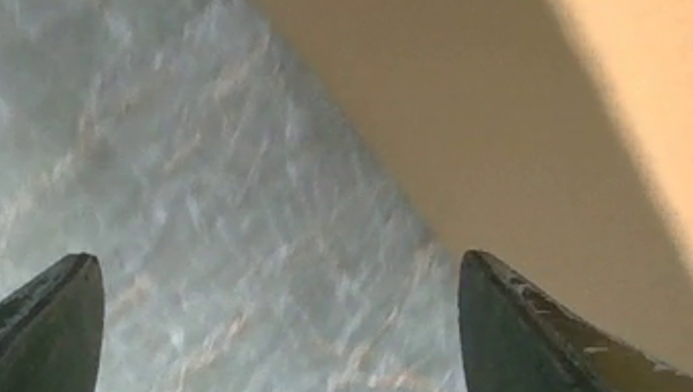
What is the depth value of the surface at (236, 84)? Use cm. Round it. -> 31
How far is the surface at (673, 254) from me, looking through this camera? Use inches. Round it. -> 8
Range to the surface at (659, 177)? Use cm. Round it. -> 18
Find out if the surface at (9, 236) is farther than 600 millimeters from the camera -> no
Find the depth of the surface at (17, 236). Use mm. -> 254
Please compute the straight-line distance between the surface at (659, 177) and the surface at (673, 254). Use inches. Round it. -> 1
